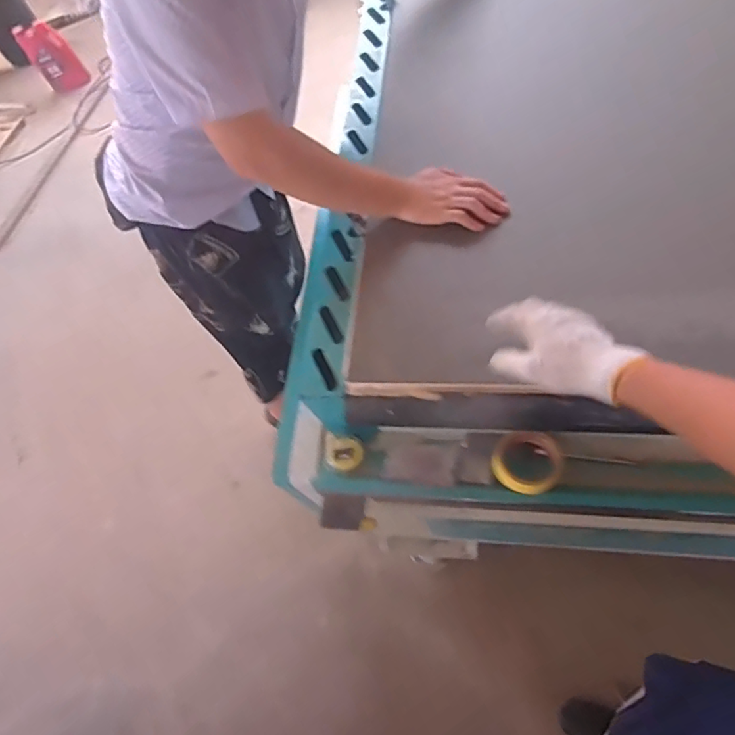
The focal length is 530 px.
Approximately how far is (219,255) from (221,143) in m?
0.351

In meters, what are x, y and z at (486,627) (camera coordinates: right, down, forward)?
(0.294, 0.644, 1.304)

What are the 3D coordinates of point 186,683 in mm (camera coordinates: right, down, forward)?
(-485, 846, 1410)

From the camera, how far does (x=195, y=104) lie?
669 mm

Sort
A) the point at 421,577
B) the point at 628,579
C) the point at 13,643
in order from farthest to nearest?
the point at 13,643 → the point at 421,577 → the point at 628,579

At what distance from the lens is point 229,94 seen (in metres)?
0.671

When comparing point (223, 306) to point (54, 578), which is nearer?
point (223, 306)

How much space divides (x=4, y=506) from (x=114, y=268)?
3.024ft

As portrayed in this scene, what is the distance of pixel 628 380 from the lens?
503 millimetres

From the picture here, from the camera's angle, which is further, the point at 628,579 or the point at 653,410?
the point at 628,579

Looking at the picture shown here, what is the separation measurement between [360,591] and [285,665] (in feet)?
0.919

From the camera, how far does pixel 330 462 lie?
0.840 m

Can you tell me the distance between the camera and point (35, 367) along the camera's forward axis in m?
1.967

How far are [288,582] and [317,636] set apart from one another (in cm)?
16.0

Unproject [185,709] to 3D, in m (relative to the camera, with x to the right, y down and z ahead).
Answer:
(-0.478, 0.899, 1.385)

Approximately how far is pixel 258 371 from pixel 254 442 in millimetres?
497

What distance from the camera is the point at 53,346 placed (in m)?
1.982

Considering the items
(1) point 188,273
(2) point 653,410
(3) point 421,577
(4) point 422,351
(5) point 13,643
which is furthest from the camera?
(5) point 13,643

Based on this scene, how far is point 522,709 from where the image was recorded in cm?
120.8

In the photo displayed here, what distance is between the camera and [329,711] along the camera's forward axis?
4.447 ft

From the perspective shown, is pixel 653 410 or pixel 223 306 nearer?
pixel 653 410

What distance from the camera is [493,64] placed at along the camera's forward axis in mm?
1011

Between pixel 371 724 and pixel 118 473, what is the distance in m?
1.165
